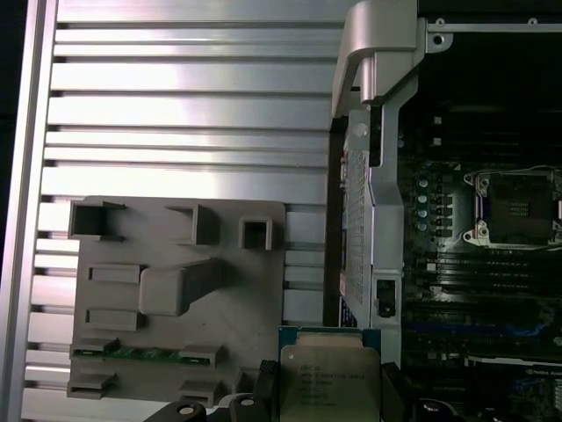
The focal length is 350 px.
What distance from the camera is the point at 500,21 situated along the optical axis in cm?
19.0

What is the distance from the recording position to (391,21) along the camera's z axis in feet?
0.633

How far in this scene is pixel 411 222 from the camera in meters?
0.329

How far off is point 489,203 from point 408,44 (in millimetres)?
201

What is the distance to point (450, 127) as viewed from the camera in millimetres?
329

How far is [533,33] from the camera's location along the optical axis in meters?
0.190

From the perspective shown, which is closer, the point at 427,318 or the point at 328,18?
the point at 427,318

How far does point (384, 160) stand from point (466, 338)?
17.5 centimetres

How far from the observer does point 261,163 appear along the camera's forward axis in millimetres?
363

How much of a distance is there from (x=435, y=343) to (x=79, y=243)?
35.6 centimetres

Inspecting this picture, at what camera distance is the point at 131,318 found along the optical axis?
1.132 feet

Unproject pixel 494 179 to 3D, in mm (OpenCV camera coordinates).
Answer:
(202, -34, 326)

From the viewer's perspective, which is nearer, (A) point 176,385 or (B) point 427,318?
(B) point 427,318

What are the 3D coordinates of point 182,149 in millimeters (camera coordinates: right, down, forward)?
(-106, -70, 370)

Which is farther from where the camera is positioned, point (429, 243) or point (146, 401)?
point (146, 401)

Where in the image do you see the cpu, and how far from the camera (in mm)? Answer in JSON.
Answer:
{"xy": [329, 374], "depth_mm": 134}

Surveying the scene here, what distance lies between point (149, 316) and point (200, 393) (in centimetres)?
9.2

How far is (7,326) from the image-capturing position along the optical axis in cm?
37.1
